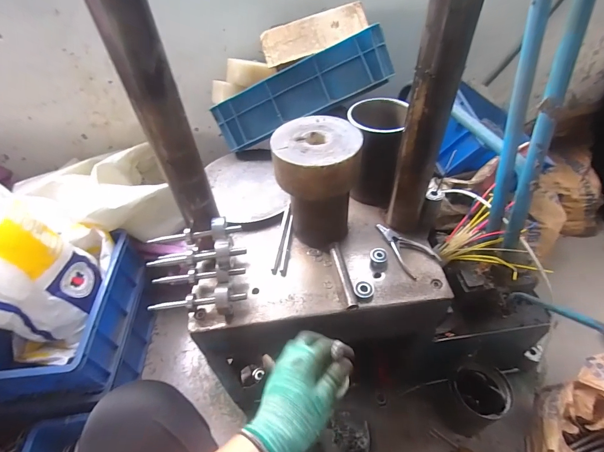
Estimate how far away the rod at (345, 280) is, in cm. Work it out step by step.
Edges: (333, 243), (353, 308)
True span across the line of sight ≈ 12.4 cm
Span in the image = sqrt((353 - 333)^2 + (308 - 243)^2) = 68 px
Focal length ≈ 330 px
Depth = focal length * true span / span in the image = 330 * 12.4 / 68 = 60.2 cm
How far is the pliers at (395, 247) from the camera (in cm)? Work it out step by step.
Edges: (378, 223), (415, 280)
True span across the line of sight ≈ 13.2 cm
Span in the image = sqrt((415 - 378)^2 + (280 - 223)^2) = 68 px
Depth = focal length * true span / span in the image = 330 * 13.2 / 68 = 64.1 cm
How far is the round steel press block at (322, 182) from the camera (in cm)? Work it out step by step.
Edges: (316, 115), (316, 248)
True span across the line of sight ≈ 24.7 cm
Span in the image = 248 - 115 = 133 px
Depth = focal length * true span / span in the image = 330 * 24.7 / 133 = 61.3 cm
